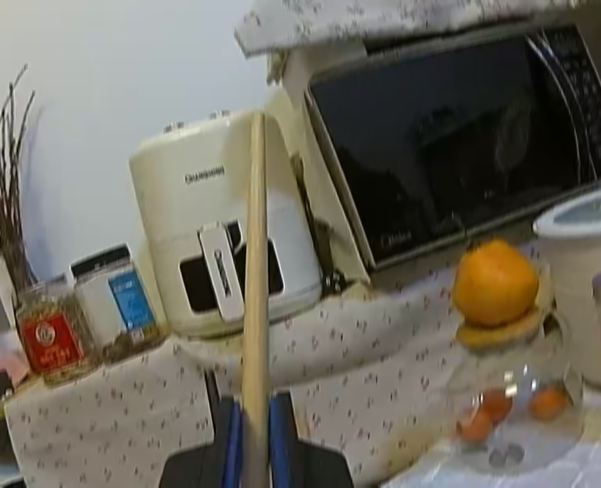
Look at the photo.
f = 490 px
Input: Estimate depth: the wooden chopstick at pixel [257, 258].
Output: 17.4 cm
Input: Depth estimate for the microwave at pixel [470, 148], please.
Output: 59.4 cm
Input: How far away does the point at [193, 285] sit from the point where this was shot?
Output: 63.5 cm
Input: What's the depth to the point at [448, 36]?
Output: 59.2 cm
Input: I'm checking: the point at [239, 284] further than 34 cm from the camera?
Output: yes
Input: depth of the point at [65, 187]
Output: 87.5 cm
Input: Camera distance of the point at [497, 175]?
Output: 59.9 cm
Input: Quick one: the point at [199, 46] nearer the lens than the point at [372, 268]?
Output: no
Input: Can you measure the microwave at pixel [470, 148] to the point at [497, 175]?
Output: 5.1 cm
